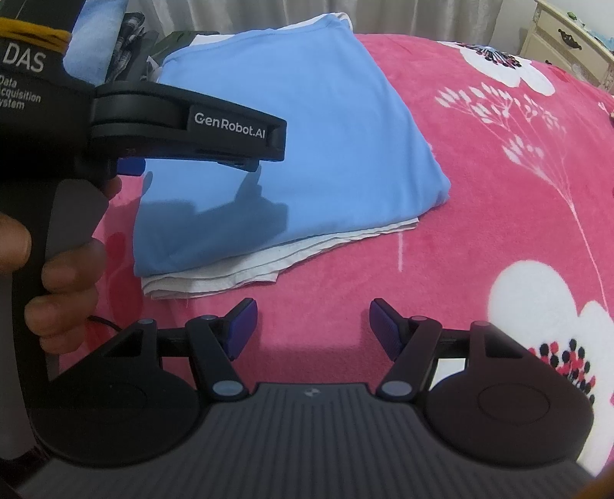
[request] Verify: the point at <219, 23> has smaller depth from the camera than the folded white garment located at <238, 269>.
[reply] no
[request] Verify: the point at <191, 12> has smaller depth from the camera than the point at <291, 117>.
[reply] no
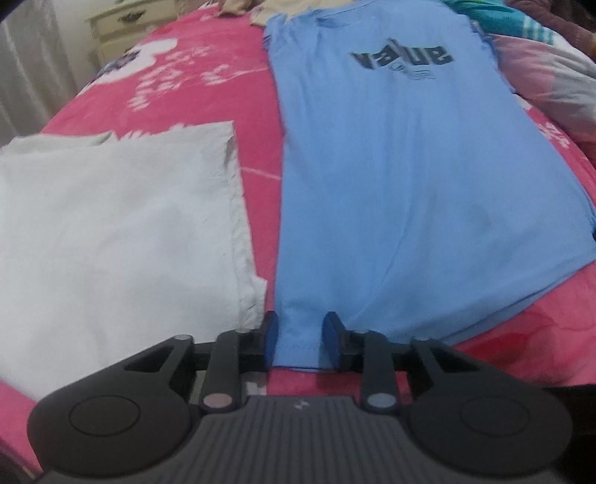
[request] Verify: the light blue T-shirt located at <410, 156> has smaller depth from the camera than the folded white cloth located at <112, 231>.
[reply] no
[request] Verify: the pink bed cover located at <186, 74> has smaller depth from the camera than the point at <465, 275>.
[reply] no
